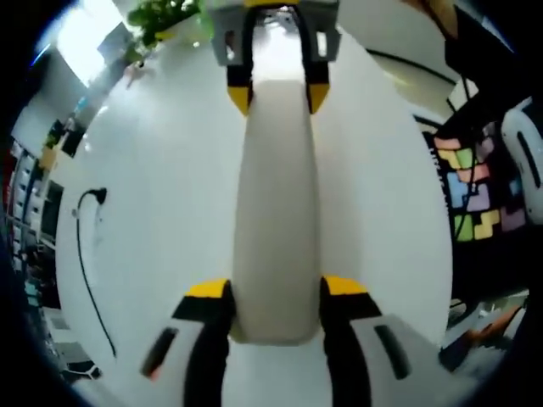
Question: Is the long beige cutlery case @ column 277, row 220 nearer to the camera than pixel column 175, row 69, or the other way round?
Answer: The long beige cutlery case @ column 277, row 220 sits closer.

Question: Say how far the long beige cutlery case @ column 277, row 220 is from pixel column 408, row 184.
Answer: Around 17.7 cm.

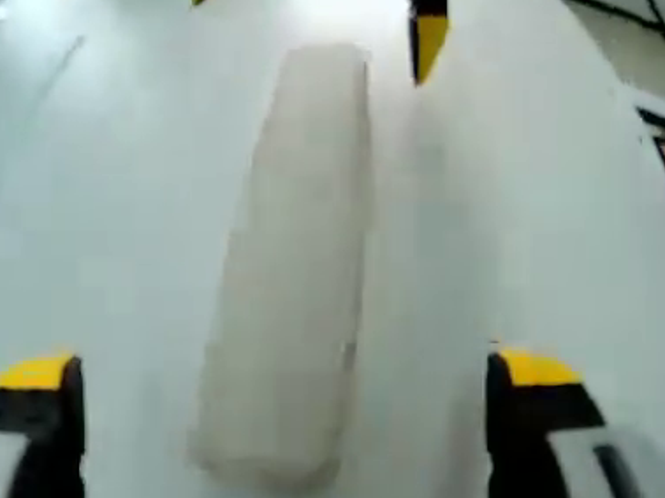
Question: Is the cutlery case @ column 289, row 264 nearer to the camera than the white table @ column 65, row 203, or the other way round?
Answer: The cutlery case sits closer.

Question: Say how far pixel column 528, row 227 is from the cutlery case @ column 289, row 264.
Answer: Around 12.9 cm.

